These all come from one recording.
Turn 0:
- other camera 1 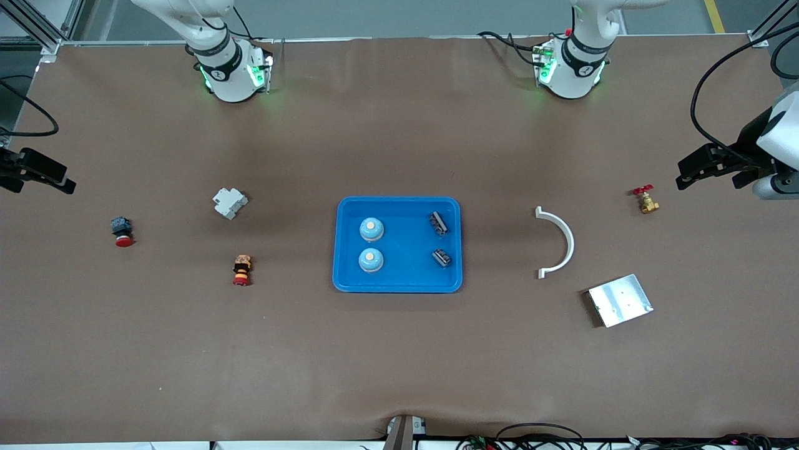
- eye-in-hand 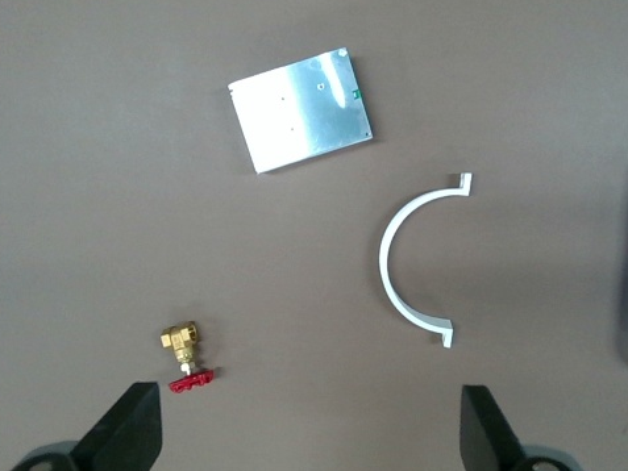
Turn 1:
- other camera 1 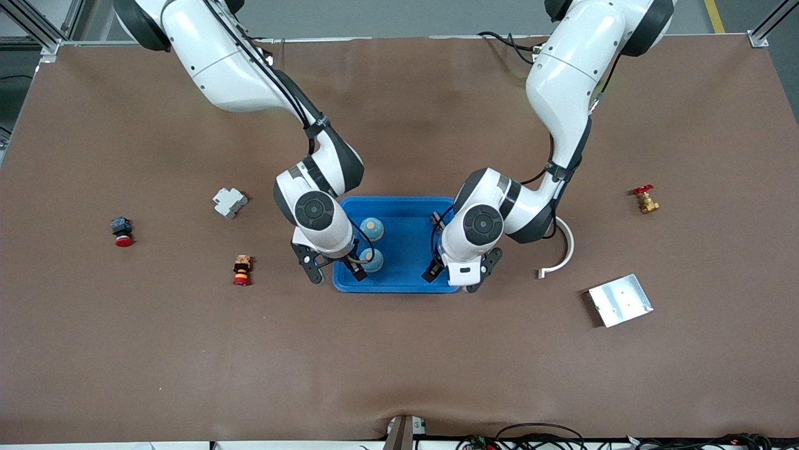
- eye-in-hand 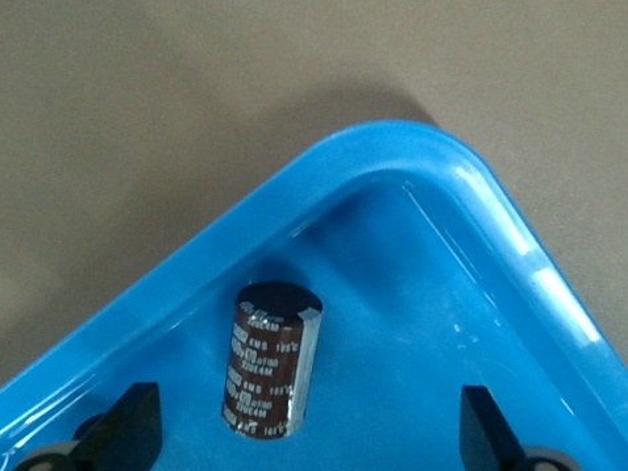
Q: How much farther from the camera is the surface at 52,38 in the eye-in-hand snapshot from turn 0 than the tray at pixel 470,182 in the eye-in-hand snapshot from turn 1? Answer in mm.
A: 444 mm
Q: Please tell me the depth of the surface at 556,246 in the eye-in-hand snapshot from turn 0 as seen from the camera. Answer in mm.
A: 578 mm
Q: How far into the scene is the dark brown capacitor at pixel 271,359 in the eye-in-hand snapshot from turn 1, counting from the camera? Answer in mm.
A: 163 mm
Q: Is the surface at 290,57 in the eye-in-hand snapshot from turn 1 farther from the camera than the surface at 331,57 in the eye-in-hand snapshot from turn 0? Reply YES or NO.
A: NO
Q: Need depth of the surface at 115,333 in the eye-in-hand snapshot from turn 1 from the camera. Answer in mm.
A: 162 mm
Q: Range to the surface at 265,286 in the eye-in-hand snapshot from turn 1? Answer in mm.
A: 179 mm
